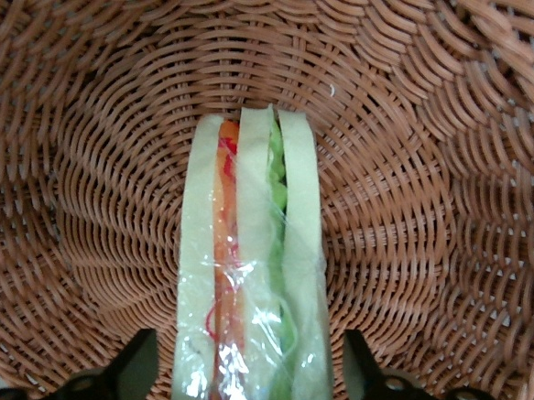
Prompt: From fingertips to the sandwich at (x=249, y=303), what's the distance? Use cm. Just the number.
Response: 5.8

